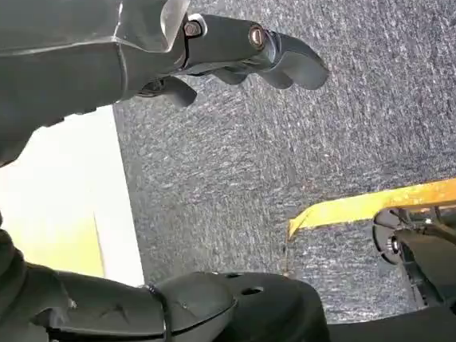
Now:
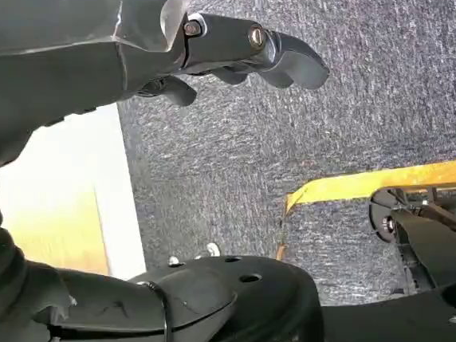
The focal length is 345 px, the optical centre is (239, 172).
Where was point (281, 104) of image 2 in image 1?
[279, 129]
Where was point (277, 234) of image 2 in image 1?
[280, 261]
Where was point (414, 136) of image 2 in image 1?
[412, 156]
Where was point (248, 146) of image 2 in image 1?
[248, 172]
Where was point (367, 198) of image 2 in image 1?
[370, 220]
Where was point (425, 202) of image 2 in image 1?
[428, 221]
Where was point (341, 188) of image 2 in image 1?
[343, 211]
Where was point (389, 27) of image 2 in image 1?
[380, 52]
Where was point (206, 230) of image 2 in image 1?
[208, 259]
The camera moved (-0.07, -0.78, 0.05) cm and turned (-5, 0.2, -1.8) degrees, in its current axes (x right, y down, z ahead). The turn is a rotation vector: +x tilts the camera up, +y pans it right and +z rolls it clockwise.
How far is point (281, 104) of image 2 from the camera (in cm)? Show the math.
Match in image 1: (279, 129)
Lens distortion: small
Without the rotation = (279, 129) rotated by (5, -0.2, 1.8) degrees = (280, 99)
Disparity in y = 99 - 104 = -5 px, too small to triangulate
Estimated depth ≈ 64.2 cm
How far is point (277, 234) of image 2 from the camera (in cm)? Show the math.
Match in image 1: (280, 261)
Lens distortion: small
Without the rotation = (280, 261) rotated by (5, -0.2, 1.8) degrees = (276, 231)
Disparity in y = 231 - 234 = -3 px, too small to triangulate
Estimated depth ≈ 70.0 cm
